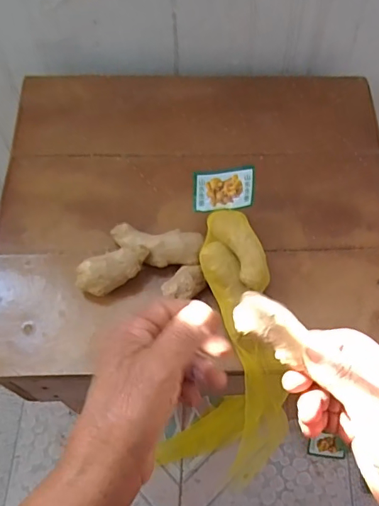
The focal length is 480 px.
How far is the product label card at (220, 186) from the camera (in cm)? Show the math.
Endpoints: (193, 193), (254, 186)
Actual size ≈ 5.6 cm
Size in the image = sqrt((254 - 193)^2 + (193 - 186)^2) = 61 px
Depth = focal length * actual size / size in the image = 480 * 5.6 / 61 = 44.1 cm
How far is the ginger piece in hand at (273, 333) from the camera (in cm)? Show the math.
Endpoints: (232, 312), (305, 366)
Actual size ≈ 5.8 cm
Size in the image = sqrt((305 - 232)^2 + (366 - 312)^2) = 91 px
Depth = focal length * actual size / size in the image = 480 * 5.8 / 91 = 30.6 cm
